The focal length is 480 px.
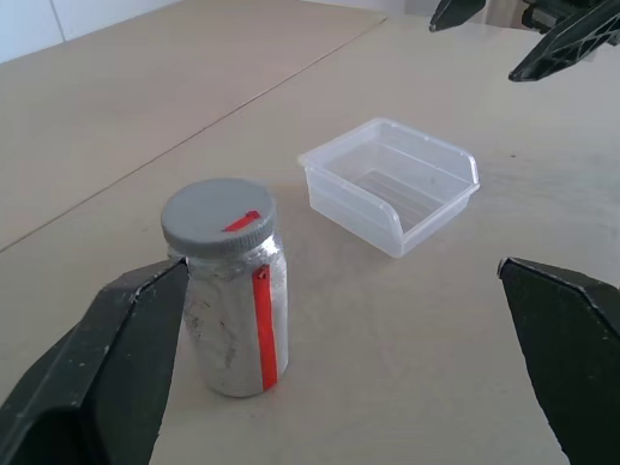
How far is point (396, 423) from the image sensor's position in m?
0.23

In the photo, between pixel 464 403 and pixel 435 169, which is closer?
pixel 464 403

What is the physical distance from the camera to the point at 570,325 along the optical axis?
3.11 inches

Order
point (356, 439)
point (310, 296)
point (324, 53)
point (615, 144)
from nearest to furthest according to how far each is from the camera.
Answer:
point (356, 439) → point (310, 296) → point (615, 144) → point (324, 53)

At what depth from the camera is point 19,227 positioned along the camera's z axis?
36.7 cm

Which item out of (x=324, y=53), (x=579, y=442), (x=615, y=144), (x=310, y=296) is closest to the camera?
(x=579, y=442)

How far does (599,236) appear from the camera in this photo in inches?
13.36

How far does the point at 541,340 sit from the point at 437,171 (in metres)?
0.31

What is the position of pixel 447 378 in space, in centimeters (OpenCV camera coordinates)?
(7.4, 7.9, 25.3)

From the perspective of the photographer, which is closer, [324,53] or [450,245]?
[450,245]

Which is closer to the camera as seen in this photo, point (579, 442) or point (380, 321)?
point (579, 442)

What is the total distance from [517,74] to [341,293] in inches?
6.67

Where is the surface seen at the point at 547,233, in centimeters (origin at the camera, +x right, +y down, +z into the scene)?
(17.1, 0.0, 34.3)

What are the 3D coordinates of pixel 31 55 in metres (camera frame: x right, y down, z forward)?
(-0.407, -0.260, 0.684)

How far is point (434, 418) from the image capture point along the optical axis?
234 mm

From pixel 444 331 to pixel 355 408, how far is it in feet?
0.24

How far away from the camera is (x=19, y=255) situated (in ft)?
1.12

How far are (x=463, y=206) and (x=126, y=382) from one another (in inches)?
13.14

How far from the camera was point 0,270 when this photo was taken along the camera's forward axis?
329 mm

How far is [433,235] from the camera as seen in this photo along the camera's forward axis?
1.132ft

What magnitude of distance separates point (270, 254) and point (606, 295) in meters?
0.15

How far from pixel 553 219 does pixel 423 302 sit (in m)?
0.14

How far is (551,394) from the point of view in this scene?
0.08 m
